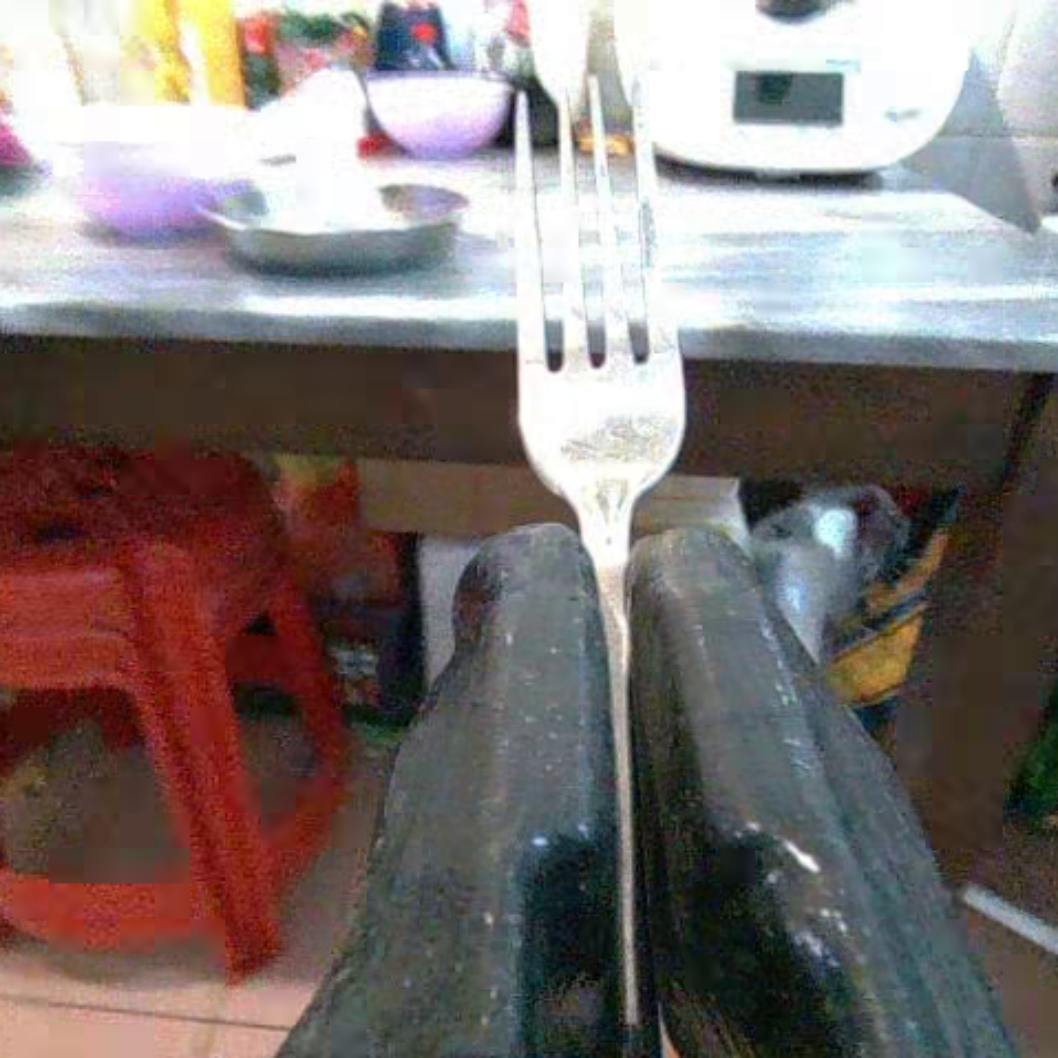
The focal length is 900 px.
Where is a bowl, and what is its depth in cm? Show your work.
Position in the image: (436, 111)
Edges: (374, 114), (506, 114)
Apparent span = 506 − 374 = 132 px
Actual span ≈ 12.8 cm
Distance = focal length × actual span ÷ apparent span = 900 × 12.8 ÷ 132 = 87.3 cm
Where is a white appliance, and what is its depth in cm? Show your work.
Position in the image: (765, 87)
Edges: (650, 88), (959, 88)
Apparent span = 959 − 650 = 309 px
Actual span ≈ 25.0 cm
Distance = focal length × actual span ÷ apparent span = 900 × 25.0 ÷ 309 = 72.8 cm
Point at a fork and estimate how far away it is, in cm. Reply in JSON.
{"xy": [604, 425], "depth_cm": 12.0}
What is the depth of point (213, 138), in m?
0.532
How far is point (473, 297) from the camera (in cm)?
45.7
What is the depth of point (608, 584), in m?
0.104
